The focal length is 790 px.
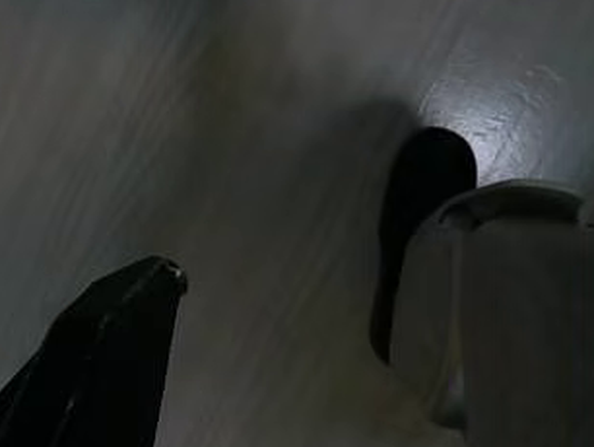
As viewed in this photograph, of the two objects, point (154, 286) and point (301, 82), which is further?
point (301, 82)

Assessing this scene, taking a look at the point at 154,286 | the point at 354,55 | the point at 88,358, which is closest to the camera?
the point at 88,358

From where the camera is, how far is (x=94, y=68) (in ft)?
2.09

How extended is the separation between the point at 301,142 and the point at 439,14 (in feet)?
0.48

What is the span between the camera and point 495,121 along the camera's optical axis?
0.62 meters

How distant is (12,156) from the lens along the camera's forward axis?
0.66 metres

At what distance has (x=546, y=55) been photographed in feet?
1.98

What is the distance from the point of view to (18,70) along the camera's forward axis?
2.112 feet

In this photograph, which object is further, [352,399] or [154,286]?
[352,399]

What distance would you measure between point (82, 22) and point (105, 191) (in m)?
0.13

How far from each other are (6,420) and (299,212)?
1.876 ft

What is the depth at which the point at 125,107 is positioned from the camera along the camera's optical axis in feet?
2.10

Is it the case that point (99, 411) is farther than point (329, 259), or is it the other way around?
point (329, 259)

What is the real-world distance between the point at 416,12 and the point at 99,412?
0.57 meters

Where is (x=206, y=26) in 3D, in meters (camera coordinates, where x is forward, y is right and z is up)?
(0.623, -0.070, 0.154)

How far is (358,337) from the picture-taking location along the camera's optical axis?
665 mm

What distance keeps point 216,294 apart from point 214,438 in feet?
0.42

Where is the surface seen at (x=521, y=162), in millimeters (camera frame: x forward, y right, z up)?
(624, 180, 49)

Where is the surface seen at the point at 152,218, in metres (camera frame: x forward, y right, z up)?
(0.658, -0.116, 0.004)

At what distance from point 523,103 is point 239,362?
31.6 cm

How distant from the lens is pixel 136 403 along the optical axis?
9.4cm

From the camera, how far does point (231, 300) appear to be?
0.67 meters

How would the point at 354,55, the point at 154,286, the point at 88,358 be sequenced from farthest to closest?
the point at 354,55
the point at 154,286
the point at 88,358
